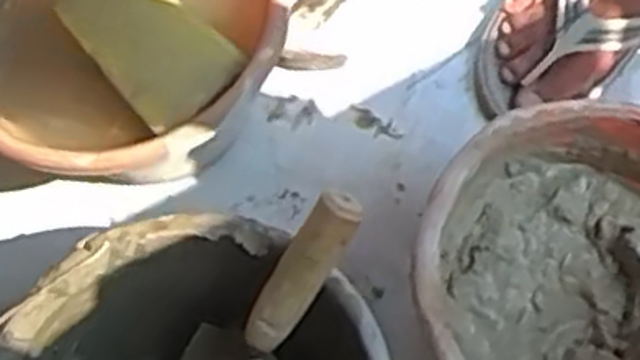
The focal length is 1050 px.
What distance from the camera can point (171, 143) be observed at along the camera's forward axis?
0.725m

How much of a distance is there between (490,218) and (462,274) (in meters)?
0.046

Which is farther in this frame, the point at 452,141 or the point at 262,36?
the point at 452,141

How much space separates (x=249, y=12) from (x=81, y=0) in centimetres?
12.5

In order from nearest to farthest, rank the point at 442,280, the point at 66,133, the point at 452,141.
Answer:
the point at 442,280 < the point at 66,133 < the point at 452,141

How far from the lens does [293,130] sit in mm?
897

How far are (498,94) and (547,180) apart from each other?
0.138 meters

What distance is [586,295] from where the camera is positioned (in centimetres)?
74.6

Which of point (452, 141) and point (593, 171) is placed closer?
point (593, 171)

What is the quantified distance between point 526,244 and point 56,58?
1.256 ft

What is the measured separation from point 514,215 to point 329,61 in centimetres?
24.2

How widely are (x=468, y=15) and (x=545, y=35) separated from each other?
8.1cm

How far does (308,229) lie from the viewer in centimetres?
67.2

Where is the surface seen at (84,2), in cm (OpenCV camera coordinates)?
(-17.4, -13.1, 77.9)

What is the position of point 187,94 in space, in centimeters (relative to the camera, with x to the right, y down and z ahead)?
(-9.5, -6.2, 75.4)

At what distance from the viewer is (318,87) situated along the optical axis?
2.968 feet

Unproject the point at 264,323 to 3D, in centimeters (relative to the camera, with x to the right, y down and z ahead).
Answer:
(-3.6, 9.4, 69.1)

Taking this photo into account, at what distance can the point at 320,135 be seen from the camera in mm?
892

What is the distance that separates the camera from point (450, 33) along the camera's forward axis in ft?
3.023

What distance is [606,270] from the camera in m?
0.737

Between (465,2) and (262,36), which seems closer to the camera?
(262,36)

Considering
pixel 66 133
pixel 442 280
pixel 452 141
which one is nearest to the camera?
pixel 442 280

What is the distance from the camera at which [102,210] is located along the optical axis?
0.873 metres
